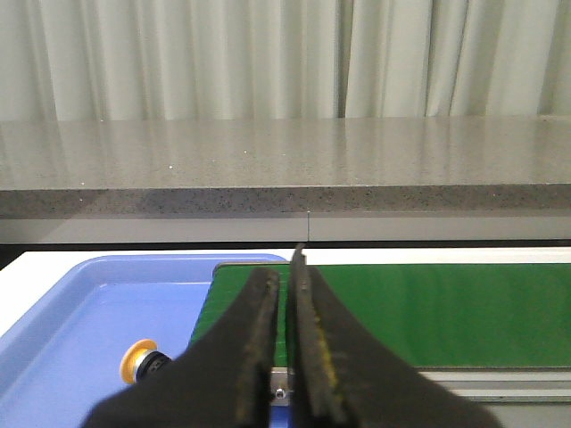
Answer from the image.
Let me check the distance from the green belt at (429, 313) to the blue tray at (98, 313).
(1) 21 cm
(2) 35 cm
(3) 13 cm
2
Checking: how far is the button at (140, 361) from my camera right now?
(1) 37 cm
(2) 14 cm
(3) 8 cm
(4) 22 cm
1
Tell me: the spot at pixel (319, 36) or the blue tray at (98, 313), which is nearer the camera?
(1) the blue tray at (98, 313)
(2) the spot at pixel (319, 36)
1
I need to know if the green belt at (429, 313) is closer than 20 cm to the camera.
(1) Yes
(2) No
2
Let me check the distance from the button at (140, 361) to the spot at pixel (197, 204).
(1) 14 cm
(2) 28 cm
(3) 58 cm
2
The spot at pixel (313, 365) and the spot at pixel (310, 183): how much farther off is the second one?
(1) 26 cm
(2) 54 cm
2
